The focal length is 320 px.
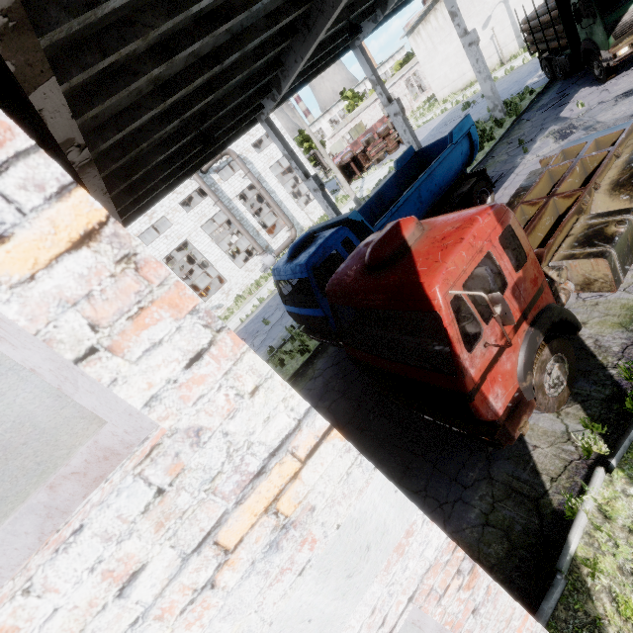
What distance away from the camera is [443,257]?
13.0 ft

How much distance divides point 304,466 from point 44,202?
3.21 feet

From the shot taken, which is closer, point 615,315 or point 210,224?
point 615,315

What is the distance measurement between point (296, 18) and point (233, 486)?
1136cm

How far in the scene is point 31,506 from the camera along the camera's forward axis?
0.81m

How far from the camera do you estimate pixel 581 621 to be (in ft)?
12.0

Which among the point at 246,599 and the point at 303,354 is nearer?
the point at 246,599

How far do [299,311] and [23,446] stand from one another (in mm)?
8542

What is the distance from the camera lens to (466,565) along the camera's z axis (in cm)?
147

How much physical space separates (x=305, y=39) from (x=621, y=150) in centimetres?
821

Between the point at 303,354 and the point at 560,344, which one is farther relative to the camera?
the point at 303,354

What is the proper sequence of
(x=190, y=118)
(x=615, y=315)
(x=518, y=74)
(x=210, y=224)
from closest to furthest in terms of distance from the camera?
(x=615, y=315)
(x=190, y=118)
(x=518, y=74)
(x=210, y=224)

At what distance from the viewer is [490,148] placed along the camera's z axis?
52.7ft

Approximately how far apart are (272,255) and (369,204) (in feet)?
63.7

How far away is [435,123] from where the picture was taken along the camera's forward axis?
101 feet

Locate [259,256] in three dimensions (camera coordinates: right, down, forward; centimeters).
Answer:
(-562, -591, 3125)

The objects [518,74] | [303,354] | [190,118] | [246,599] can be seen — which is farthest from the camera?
[518,74]

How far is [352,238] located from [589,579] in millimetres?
7721

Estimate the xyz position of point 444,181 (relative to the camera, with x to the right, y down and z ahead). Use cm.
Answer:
(436, -459, 1077)

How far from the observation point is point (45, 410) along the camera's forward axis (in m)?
8.76

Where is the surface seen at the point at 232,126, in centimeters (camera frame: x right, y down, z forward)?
(-299, -681, 1131)

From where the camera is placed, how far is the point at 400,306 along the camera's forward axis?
438 cm

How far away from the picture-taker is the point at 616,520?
4047mm
